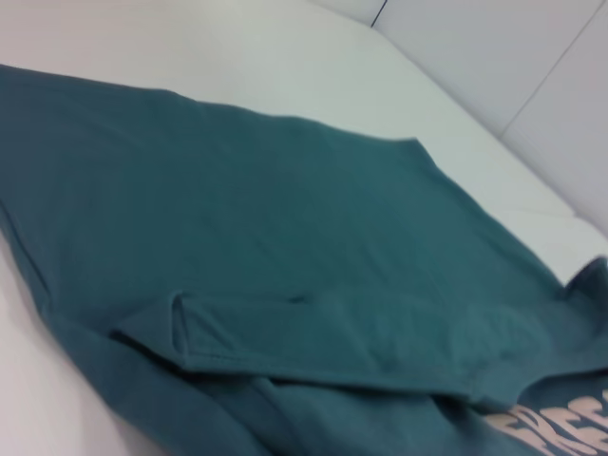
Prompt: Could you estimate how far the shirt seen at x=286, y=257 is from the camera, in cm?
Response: 39.3 cm

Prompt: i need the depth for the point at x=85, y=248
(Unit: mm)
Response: 306 mm

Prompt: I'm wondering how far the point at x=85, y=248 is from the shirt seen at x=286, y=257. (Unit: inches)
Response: 5.3 in

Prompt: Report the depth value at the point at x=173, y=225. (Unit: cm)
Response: 35.9 cm

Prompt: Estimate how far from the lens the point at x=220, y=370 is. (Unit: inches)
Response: 11.0 in

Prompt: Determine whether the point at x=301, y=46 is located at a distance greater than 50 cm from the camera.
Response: yep

